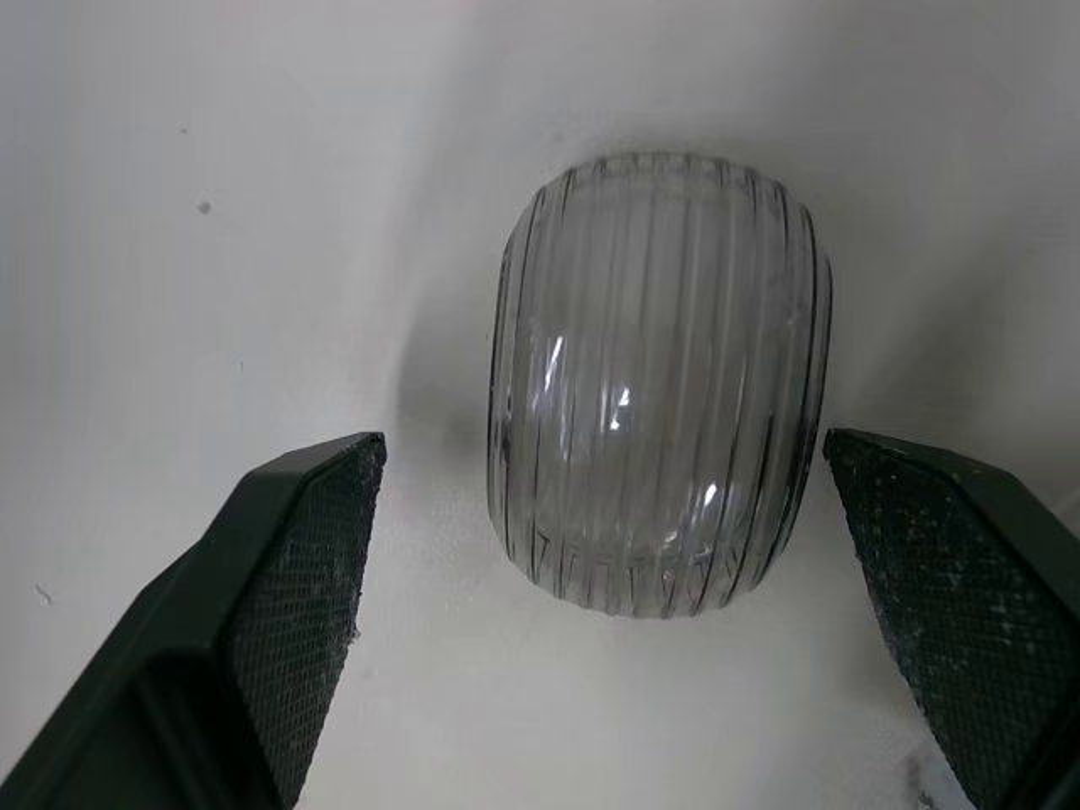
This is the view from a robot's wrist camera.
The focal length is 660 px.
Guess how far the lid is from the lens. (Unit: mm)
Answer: 78
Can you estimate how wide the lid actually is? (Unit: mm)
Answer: 43
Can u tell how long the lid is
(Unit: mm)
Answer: 63
